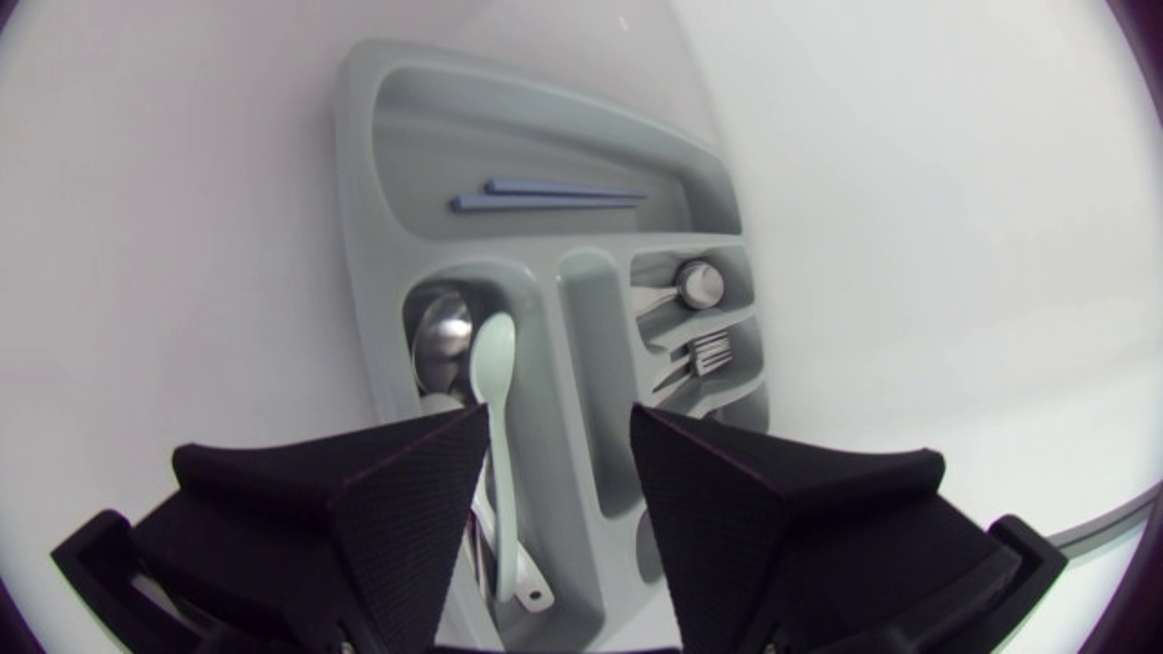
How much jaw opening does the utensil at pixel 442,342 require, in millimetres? 21mm
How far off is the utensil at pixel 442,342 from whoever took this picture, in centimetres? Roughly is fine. 15cm
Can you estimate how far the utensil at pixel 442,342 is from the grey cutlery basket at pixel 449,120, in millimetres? 104mm
